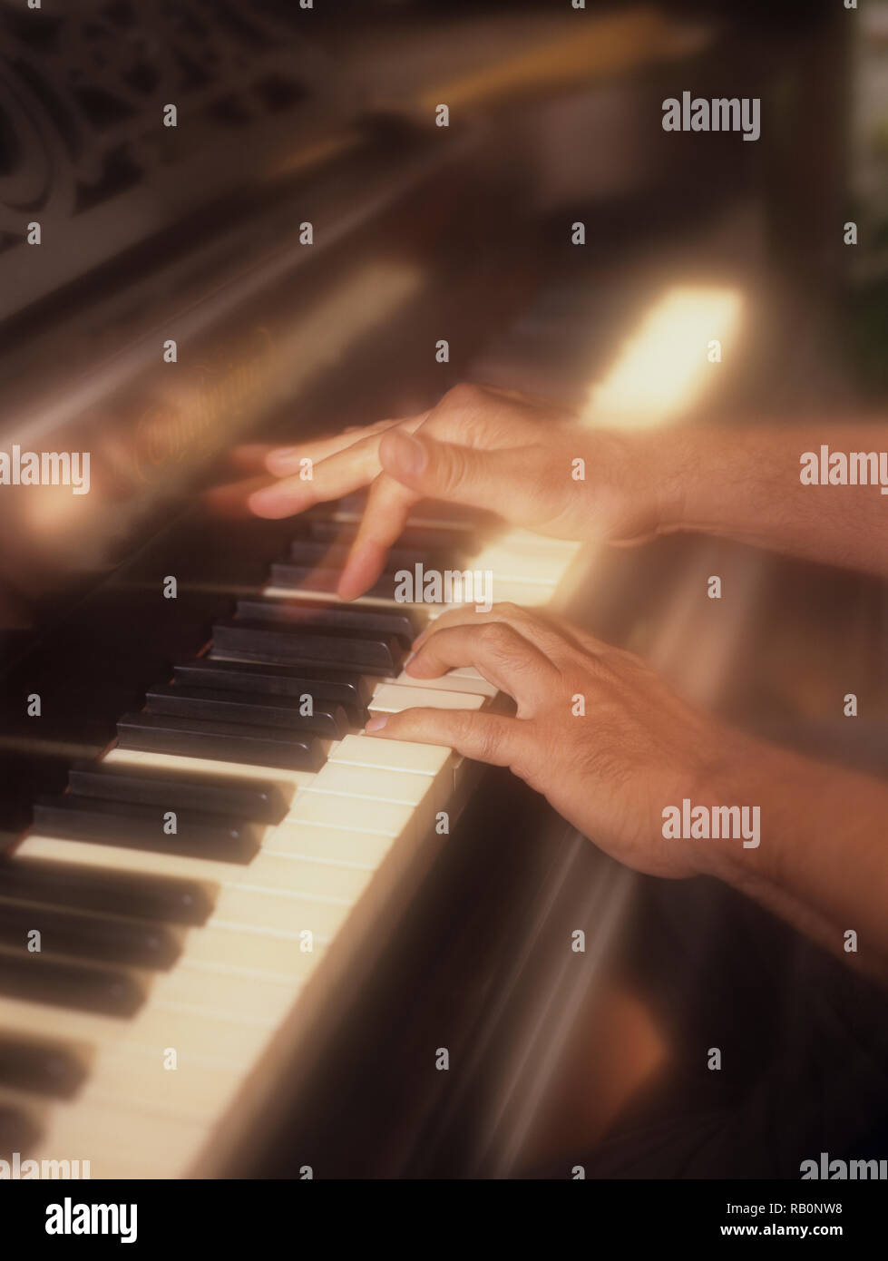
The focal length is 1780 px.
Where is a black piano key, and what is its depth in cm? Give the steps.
Pixel: (148, 828)
Edge pixels: (34, 811), (258, 844)
Size in the image = √((258 − 34)² + (844 − 811)²) = 226 px
Physical size ≈ 8.3 cm
Distance = focal length × physical size ÷ size in the image = 1780 × 8.3 ÷ 226 = 65.4 cm
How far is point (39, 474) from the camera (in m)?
0.62
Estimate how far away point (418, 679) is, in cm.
74.3
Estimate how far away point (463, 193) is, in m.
0.92
